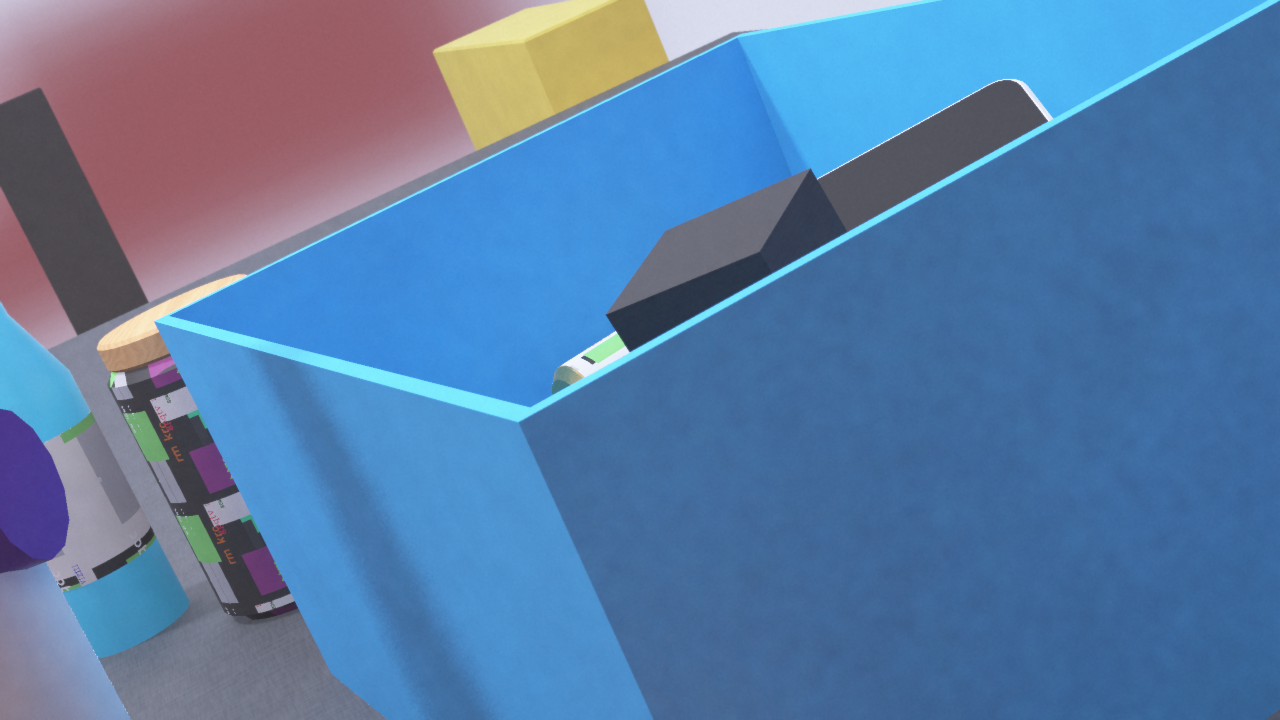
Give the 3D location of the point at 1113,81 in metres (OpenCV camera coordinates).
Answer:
(0.165, -0.097, 0.632)

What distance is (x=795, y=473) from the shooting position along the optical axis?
411 mm

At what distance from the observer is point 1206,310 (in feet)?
1.507

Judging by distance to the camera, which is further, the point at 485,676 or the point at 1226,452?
the point at 485,676

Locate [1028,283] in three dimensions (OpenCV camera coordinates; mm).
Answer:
(93, -18, 435)

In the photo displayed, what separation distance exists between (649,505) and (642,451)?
12mm

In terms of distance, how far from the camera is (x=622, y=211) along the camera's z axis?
821 millimetres

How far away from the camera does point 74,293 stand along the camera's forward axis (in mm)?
3716

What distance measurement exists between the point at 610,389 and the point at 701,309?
95 mm

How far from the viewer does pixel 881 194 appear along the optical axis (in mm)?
584

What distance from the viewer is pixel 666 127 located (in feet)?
2.716

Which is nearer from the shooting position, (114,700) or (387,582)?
(387,582)

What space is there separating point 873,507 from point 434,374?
39.6cm

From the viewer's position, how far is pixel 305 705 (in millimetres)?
761

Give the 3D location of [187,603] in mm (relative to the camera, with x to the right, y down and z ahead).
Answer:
(-239, 129, 960)

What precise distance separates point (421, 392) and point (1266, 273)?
0.714ft

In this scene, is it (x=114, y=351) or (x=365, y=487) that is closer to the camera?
(x=365, y=487)

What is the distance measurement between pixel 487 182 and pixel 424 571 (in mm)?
299

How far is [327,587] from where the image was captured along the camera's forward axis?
68.6 cm

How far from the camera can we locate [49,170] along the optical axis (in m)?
3.669

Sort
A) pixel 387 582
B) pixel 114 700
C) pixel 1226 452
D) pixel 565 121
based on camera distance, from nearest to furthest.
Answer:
pixel 1226 452 → pixel 387 582 → pixel 114 700 → pixel 565 121

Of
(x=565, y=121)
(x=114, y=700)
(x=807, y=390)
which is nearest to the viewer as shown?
(x=807, y=390)

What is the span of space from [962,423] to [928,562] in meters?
0.034
